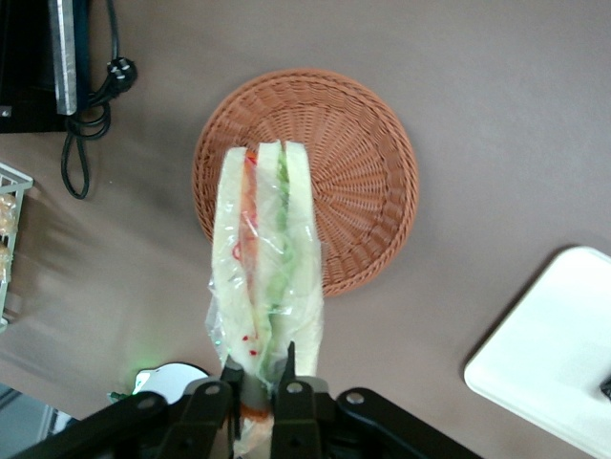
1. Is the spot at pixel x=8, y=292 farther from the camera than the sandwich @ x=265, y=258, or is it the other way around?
spot at pixel x=8, y=292
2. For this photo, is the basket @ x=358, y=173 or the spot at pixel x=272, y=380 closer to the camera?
spot at pixel x=272, y=380
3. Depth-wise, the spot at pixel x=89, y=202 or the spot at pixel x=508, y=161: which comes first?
spot at pixel x=508, y=161
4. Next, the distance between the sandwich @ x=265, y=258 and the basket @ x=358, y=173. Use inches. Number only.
14.6
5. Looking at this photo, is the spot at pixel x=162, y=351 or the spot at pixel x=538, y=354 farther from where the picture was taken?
spot at pixel x=162, y=351
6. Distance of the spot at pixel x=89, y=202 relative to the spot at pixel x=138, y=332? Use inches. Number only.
9.4
